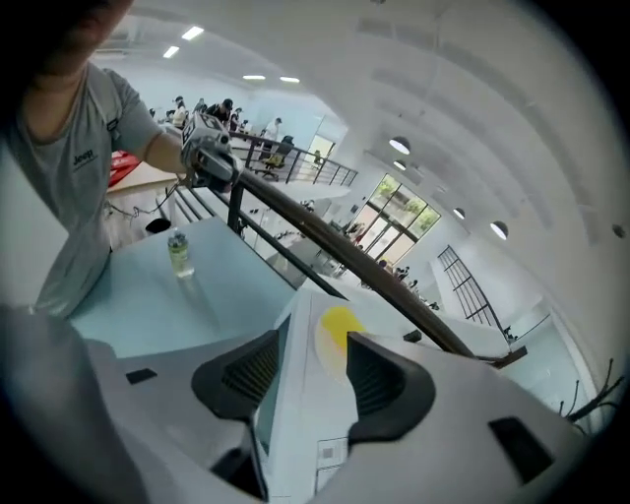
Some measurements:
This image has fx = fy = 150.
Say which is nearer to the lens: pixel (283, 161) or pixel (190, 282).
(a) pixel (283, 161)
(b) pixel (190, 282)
b
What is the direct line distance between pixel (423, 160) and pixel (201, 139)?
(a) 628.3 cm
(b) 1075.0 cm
a
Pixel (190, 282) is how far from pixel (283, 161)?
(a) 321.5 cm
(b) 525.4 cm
a
